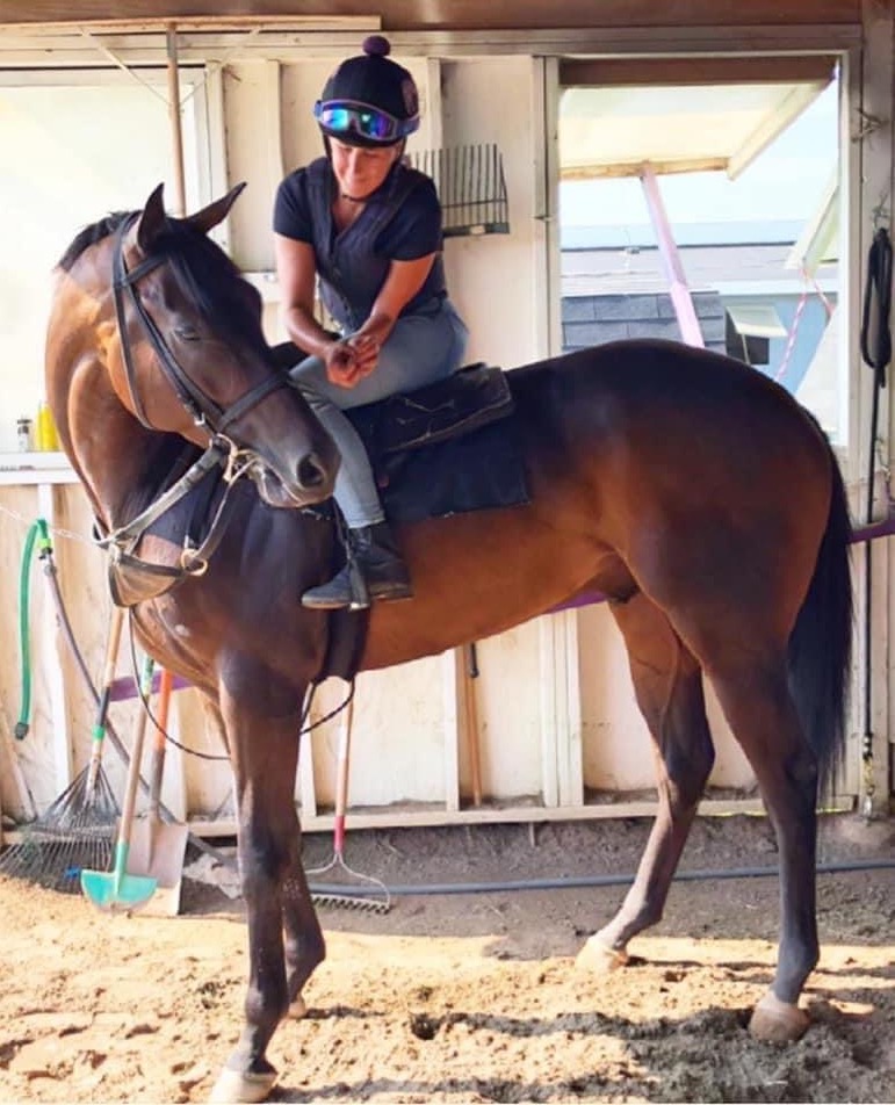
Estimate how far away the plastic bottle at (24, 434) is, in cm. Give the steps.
Endpoints: (23, 417), (24, 451)
True size ≈ 11.7 cm
Size in the image = √((24 - 23)² + (451 - 417)²) = 34 px
Focal length ≈ 1190 px
Depth = focal length · true size / size in the image = 1190 · 11.7 / 34 = 409.5 cm
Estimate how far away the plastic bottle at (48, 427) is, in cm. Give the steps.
Endpoints: (42, 403), (49, 452)
True size ≈ 16.8 cm
Size in the image = √((49 - 42)² + (452 - 403)²) = 49 px
Depth = focal length · true size / size in the image = 1190 · 16.8 / 49 = 408.0 cm
